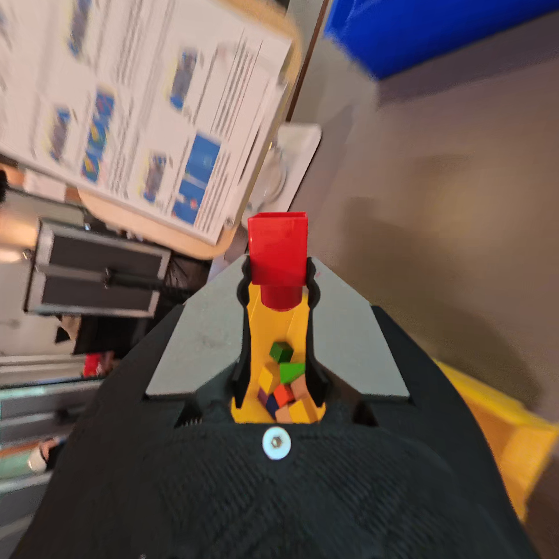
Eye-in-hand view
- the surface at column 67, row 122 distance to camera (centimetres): 32.1
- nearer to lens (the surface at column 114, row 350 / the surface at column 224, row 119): surface at column 224, row 119
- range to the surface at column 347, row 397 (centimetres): 6.4
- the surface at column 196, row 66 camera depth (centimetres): 30.8
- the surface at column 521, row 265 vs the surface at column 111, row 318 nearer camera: surface at column 521, row 265
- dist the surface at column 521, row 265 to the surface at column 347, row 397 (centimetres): 22.8
